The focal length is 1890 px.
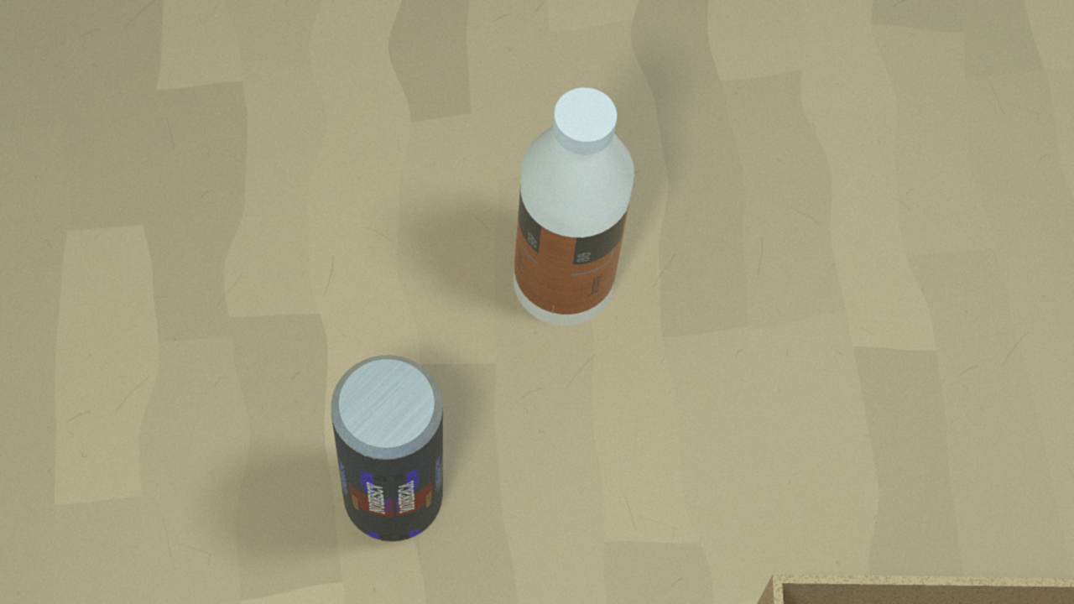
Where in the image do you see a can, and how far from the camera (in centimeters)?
(389,446), 88.2 centimeters

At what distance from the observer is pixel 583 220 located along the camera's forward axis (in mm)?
945

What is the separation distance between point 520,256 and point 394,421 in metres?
0.166

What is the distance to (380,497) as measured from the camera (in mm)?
933

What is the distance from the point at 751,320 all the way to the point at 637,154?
0.402 ft

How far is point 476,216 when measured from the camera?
1.087m

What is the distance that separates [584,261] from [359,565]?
0.655ft

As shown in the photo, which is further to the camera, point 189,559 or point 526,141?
point 526,141

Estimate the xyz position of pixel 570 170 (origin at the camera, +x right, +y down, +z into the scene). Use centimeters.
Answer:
(1.7, -6.4, 92.5)

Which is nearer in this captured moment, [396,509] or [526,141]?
[396,509]

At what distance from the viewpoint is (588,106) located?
90.9cm

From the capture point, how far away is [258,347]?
104.6 centimetres

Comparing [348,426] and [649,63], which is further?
[649,63]

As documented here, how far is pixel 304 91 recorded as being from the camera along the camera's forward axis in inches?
43.99

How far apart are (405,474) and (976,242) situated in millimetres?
387

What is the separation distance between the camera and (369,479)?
0.913 m

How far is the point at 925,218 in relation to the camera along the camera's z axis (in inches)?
43.29

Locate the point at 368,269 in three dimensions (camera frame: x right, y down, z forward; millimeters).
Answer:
(-95, -18, 1069)
